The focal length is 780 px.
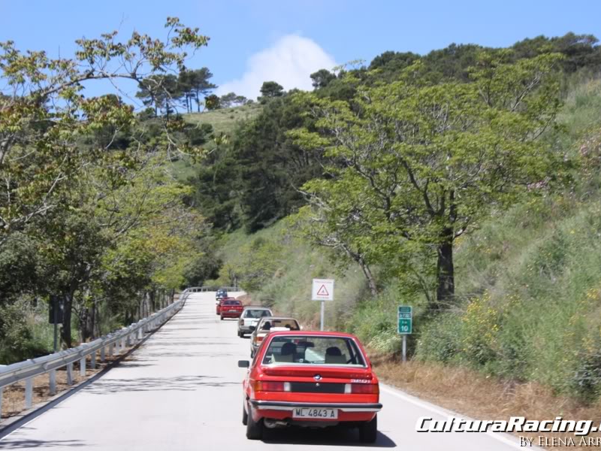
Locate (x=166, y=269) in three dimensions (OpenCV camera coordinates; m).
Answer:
(-9.32, 3.06, 54.50)

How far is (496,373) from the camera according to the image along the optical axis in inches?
601

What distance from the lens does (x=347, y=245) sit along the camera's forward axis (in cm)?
2724

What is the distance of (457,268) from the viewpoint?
82.9 feet

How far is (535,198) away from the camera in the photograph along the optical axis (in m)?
21.2

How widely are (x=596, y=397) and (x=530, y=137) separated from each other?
702 inches

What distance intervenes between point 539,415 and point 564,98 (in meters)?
28.6

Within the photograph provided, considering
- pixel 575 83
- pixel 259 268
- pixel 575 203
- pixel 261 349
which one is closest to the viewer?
pixel 261 349

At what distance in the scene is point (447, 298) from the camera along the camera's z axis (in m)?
20.9

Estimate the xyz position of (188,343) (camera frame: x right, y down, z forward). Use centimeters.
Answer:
(-499, 526, 3503)

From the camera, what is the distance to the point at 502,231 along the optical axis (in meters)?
25.2

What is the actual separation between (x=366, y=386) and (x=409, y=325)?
32.8 ft

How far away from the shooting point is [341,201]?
22.3 m

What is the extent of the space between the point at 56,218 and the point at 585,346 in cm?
1540

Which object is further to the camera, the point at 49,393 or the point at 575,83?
the point at 575,83

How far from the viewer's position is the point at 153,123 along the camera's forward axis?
1919 centimetres

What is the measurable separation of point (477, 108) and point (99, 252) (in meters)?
12.5

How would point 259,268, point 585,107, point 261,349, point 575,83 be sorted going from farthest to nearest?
point 259,268 → point 575,83 → point 585,107 → point 261,349

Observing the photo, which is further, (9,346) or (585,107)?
(585,107)

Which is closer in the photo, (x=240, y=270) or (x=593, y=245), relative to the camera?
(x=593, y=245)

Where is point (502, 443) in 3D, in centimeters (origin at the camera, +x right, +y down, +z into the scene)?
(269, 289, 1041)

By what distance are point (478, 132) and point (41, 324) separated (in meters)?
24.7

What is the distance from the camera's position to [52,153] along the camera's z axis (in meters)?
16.7
